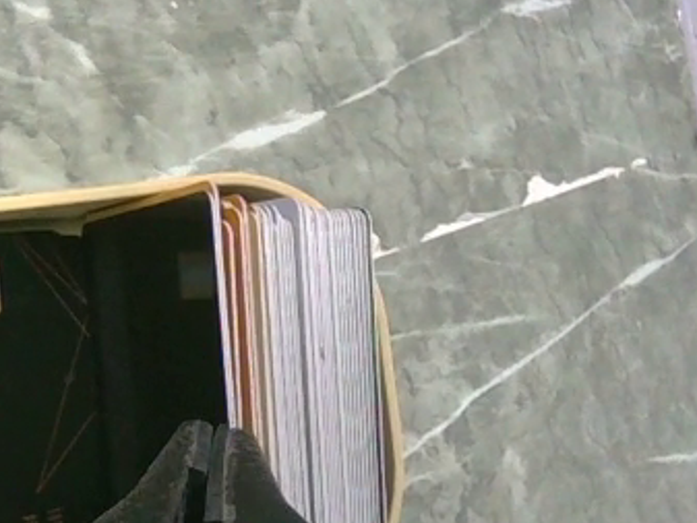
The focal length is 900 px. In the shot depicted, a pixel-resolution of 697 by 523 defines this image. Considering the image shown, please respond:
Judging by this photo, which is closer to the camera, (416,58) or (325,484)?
(325,484)

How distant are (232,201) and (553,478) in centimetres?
18.0

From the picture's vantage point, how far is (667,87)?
0.342 meters

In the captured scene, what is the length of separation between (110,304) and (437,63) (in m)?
0.137

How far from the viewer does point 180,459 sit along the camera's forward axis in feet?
0.405

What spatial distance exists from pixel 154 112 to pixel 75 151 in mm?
23

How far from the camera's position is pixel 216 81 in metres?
0.230

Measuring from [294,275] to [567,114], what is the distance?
0.171m

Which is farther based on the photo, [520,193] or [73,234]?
[520,193]

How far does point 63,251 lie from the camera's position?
184 mm

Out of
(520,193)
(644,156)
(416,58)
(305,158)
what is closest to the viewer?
(305,158)

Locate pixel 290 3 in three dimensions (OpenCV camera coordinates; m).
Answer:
(-0.016, -0.069, 0.245)

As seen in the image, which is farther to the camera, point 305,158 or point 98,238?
point 305,158

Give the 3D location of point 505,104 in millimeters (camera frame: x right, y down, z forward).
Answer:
(48, -48, 292)

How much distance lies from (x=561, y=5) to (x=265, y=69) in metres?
0.119

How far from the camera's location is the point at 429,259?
270 mm

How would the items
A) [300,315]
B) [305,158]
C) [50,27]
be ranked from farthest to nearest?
[305,158], [50,27], [300,315]

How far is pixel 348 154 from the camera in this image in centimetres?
25.4

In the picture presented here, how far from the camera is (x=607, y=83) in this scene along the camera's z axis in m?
0.322

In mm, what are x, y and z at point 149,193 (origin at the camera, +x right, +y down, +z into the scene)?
(-38, -13, 169)

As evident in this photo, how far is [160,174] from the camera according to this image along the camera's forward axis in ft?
0.720

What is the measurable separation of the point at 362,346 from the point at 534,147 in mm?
145

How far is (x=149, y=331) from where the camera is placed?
0.172 meters
